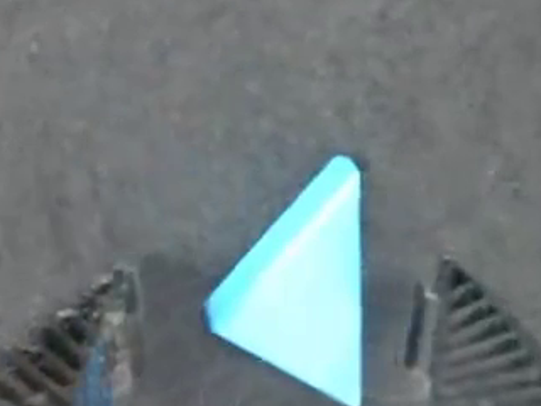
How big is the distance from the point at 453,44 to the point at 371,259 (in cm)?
4.1

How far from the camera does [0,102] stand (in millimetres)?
109

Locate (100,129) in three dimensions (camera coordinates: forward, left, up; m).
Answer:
(0.116, 0.026, 0.011)

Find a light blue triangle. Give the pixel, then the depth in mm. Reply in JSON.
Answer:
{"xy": [305, 283], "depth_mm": 136}

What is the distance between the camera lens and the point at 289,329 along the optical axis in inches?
5.47

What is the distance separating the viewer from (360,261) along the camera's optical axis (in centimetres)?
14.2

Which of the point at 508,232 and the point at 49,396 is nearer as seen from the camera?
the point at 49,396

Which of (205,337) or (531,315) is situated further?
(531,315)

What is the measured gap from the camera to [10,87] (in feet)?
0.356

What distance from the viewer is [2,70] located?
10.7 centimetres

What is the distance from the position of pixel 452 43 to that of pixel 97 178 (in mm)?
62

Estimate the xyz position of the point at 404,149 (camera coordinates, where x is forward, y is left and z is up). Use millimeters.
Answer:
(135, -23, 9)

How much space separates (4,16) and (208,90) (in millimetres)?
32

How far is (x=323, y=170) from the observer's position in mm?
132

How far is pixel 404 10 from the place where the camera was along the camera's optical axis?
0.124 meters

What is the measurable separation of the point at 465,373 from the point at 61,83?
6.8cm

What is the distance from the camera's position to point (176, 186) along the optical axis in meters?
0.124

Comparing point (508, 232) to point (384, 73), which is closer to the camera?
point (384, 73)
